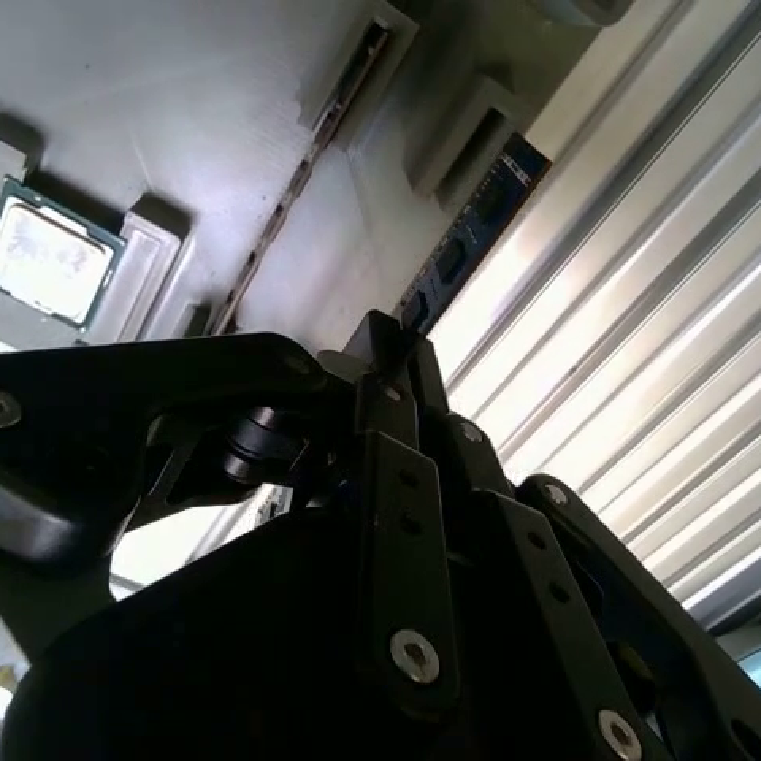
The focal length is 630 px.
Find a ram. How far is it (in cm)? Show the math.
Location: (473, 233)
Opposite edges: (406, 323), (532, 148)
Size in pixels = √((532 − 406)² + (323 − 148)²) = 216 px
True size ≈ 4.9 cm
Depth = focal length × true size / size in pixels = 630 × 4.9 / 216 = 14.3 cm
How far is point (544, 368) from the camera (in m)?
0.235
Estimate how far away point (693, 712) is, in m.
0.081
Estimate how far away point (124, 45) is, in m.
0.170
